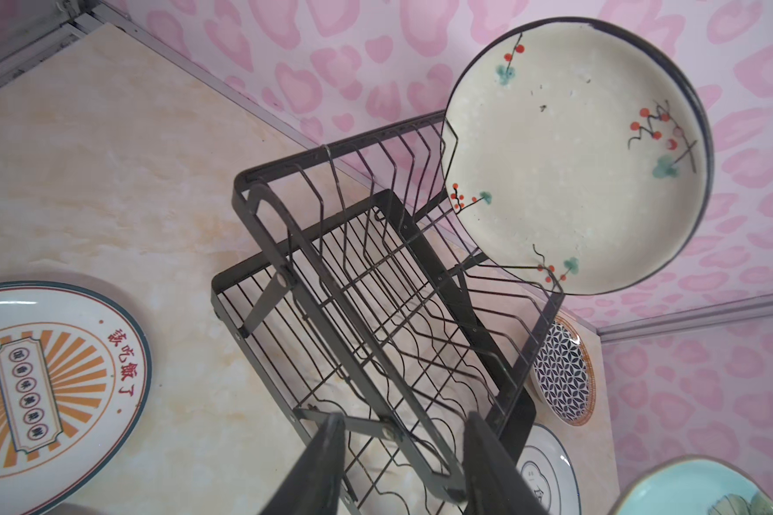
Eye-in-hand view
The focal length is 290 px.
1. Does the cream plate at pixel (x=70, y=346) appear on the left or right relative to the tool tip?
left
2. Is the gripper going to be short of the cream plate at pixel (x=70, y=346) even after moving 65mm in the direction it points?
yes
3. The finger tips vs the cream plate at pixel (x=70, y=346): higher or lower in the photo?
lower
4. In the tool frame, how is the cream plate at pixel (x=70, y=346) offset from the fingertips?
303mm left; 97mm down; 143mm forward
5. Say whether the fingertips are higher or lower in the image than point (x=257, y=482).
higher
